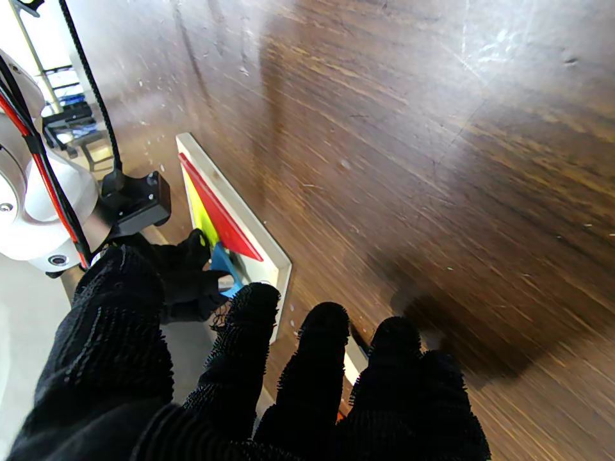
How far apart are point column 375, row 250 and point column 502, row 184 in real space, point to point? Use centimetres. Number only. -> 6.8
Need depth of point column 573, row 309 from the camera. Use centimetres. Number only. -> 10.4
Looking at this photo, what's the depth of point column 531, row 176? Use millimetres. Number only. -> 100
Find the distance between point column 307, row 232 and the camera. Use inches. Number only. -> 8.3
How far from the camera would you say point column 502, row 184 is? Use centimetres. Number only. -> 10.7
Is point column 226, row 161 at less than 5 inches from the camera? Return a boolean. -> False
